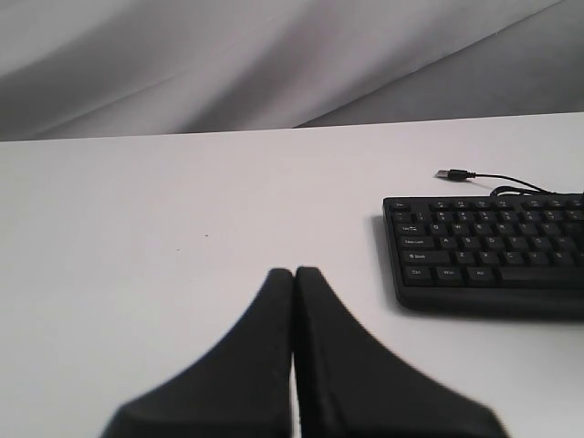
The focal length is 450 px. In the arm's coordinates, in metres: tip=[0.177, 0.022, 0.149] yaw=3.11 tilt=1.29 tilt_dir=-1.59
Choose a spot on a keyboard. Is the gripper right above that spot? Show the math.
Keyboard: pixel (494, 256)
Going straight down, the gripper lands: below the picture
Gap right in the picture: about 0.152 m
Gap up in the picture: about 0.188 m
Picture right, in the arm's axes = (cos(yaw), sin(yaw)) = (cos(3.11), sin(3.11)) = (-1.000, 0.032)
Picture up, in the arm's axes = (-sin(yaw), cos(yaw)) = (-0.032, -1.000)
Move = gap right * picture right + gap up * picture up = 0.152 * (-1.000, 0.032) + 0.188 * (-0.032, -1.000) = (-0.158, -0.183) m
New position = tip + move = (0.177, 0.022) + (-0.158, -0.183) = (0.019, -0.161) m
Distance to move = sqrt((-0.158)^2 + (-0.183)^2) = 0.242 m
Lined up (within 0.02 m)? 0.242 >= 0.02, so no
